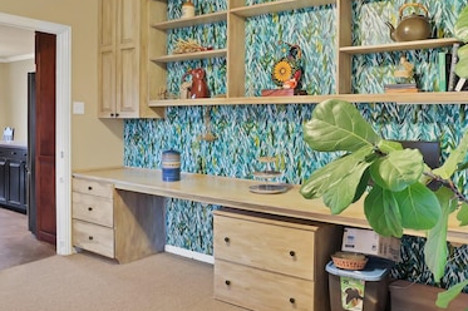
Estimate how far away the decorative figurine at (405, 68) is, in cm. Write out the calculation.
Edge pixels: (404, 56), (404, 83)
True span ≈ 16.9 cm
Span in the image = 83 − 56 = 27 px
Focal length ≈ 440 px
Distance = focal length × true span ÷ span in the image = 440 × 16.9 ÷ 27 = 275.4 cm
